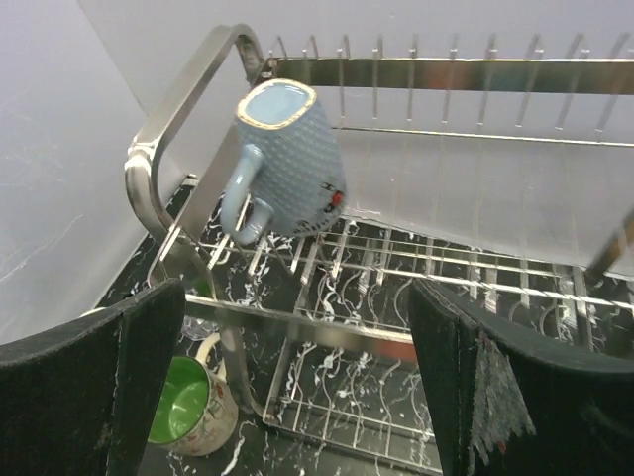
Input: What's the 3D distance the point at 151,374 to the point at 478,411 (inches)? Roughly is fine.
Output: Roughly 4 in
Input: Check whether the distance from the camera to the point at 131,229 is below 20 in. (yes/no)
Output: No
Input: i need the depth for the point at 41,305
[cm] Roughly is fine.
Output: Roughly 62 cm
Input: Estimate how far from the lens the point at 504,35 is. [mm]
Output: Roughly 401 mm
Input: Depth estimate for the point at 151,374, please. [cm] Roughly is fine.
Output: Roughly 12 cm
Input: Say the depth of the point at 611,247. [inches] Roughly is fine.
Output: Roughly 18 in
